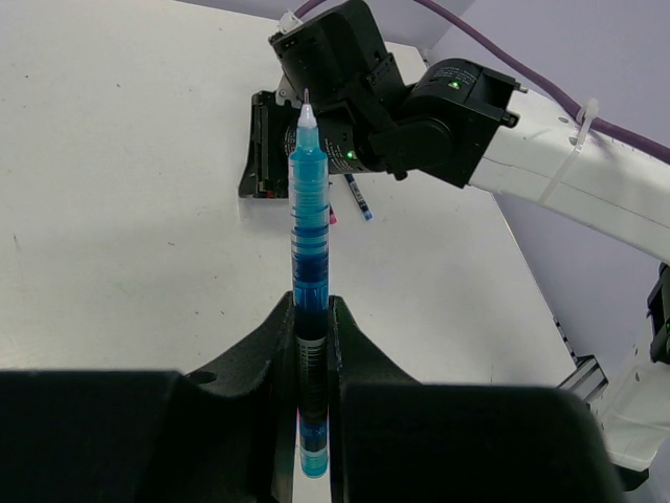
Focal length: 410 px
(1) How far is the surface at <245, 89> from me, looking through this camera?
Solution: 0.548 m
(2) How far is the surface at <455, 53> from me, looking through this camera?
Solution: 0.852 m
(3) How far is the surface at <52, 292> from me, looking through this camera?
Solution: 0.346 m
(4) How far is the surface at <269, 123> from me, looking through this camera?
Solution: 0.372 m
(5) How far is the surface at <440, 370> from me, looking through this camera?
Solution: 0.548 m
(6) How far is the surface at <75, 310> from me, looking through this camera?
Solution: 0.350 m
